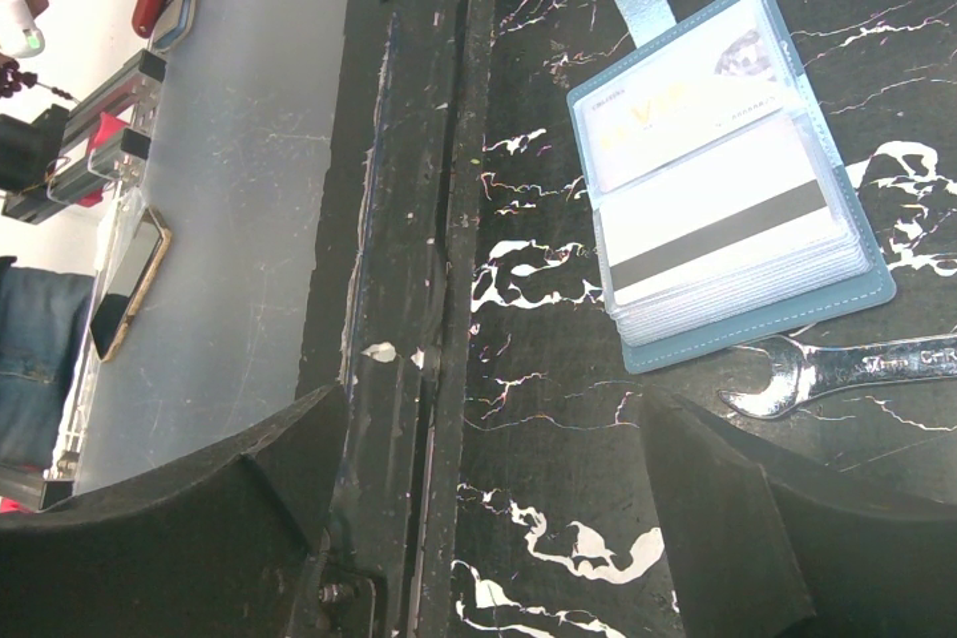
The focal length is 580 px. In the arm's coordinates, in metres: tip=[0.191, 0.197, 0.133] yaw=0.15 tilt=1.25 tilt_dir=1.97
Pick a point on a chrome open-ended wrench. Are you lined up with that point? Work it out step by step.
Chrome open-ended wrench: pixel (814, 371)
Spot straight below the gripper: (660, 437)
Gap right in the image: about 0.064 m
Gap up in the image: about 0.019 m
Image right, in the arm's axes = (cos(yaw), sin(yaw)) = (cos(0.15), sin(0.15)) = (0.989, 0.149)
Image up, in the arm's axes = (-sin(yaw), cos(yaw)) = (-0.149, 0.989)
Move = gap right * image right + gap up * image up = 0.064 * (0.989, 0.149) + 0.019 * (-0.149, 0.989) = (0.060, 0.028) m
New position = tip + move = (0.191, 0.197) + (0.060, 0.028) = (0.251, 0.225) m
Length of the move = sqrt(0.060^2 + 0.028^2) = 0.066 m
Lined up (within 0.02 m)? 0.066 >= 0.02, so no
